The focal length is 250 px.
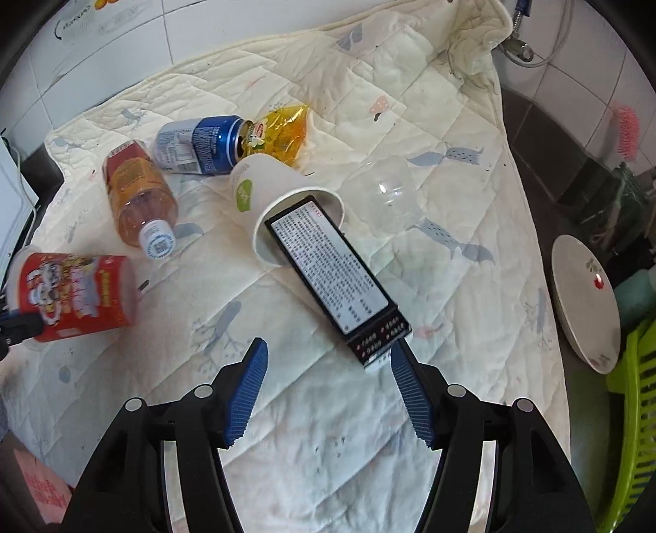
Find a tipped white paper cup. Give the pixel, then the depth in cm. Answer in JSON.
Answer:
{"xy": [271, 197], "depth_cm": 14.3}

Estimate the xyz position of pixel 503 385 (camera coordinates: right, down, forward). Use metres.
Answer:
(0.143, 0.086, 0.154)

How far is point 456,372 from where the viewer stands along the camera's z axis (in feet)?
0.53

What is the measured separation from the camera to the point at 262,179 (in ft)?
0.52

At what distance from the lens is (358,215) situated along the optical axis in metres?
0.23

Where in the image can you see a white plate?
[582,304]

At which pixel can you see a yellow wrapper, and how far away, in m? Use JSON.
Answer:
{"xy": [283, 127], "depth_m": 0.231}

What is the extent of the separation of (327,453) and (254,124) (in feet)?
0.97

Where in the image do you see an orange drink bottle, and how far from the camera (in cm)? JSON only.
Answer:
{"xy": [137, 197], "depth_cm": 15.9}

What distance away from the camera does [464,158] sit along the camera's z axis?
23.1 cm

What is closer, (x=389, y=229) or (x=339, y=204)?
(x=339, y=204)

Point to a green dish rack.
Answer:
(636, 410)

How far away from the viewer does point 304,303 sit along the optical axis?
0.606 feet

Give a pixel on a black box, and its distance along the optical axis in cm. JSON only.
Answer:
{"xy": [332, 283], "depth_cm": 16.9}

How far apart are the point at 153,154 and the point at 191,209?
9.2cm

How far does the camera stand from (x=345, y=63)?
0.19m

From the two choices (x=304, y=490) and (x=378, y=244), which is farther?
(x=378, y=244)

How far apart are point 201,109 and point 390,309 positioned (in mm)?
358

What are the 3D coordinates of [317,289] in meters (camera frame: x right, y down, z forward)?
(-0.007, 0.007, 0.168)

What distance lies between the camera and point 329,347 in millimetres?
170

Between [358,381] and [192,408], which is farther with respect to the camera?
[358,381]

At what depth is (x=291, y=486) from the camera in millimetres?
123

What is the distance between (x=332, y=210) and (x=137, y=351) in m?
0.20
